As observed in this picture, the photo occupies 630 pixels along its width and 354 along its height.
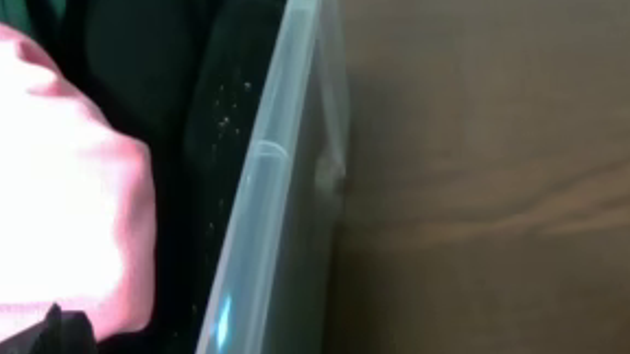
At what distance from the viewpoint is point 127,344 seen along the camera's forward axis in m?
0.193

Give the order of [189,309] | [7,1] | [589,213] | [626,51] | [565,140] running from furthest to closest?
1. [626,51]
2. [565,140]
3. [589,213]
4. [7,1]
5. [189,309]

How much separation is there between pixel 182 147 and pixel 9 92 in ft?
0.185

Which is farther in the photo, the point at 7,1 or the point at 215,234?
the point at 7,1

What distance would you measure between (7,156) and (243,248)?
69mm

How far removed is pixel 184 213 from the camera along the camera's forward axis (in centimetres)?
22.1

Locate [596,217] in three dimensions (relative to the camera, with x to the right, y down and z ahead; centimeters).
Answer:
(13.1, 2.0, 31.8)

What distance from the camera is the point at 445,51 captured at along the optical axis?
0.453m

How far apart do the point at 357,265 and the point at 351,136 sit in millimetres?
97

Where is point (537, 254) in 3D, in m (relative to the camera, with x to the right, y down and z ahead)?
(0.100, 0.035, 0.310)

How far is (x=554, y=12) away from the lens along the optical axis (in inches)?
18.23

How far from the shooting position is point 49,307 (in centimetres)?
17.4

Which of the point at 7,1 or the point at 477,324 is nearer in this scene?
the point at 7,1

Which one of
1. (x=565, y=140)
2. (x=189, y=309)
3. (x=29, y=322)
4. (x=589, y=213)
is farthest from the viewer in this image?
(x=565, y=140)

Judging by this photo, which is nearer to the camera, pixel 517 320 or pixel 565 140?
pixel 517 320

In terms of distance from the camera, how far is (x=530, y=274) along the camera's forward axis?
304mm

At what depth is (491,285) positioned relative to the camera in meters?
0.304

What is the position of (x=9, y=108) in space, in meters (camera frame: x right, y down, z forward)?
(-0.077, -0.018, 0.199)

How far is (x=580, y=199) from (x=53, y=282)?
0.788 ft

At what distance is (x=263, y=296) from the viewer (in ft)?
0.526

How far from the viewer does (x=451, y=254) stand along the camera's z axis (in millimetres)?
323

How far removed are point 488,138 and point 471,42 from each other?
104 mm

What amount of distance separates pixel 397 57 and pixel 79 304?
12.72 inches
